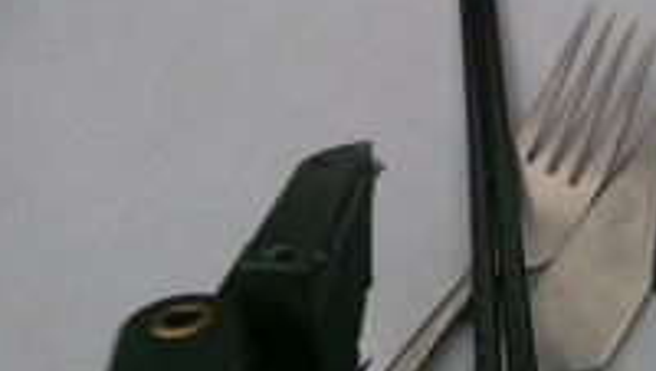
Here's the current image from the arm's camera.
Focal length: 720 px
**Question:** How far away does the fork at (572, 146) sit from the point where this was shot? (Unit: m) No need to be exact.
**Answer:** 0.16

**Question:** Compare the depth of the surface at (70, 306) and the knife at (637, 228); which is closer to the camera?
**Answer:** knife at (637, 228)

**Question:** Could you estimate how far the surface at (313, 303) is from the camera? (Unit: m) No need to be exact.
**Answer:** 0.07

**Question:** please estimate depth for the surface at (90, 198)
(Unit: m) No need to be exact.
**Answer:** 0.20

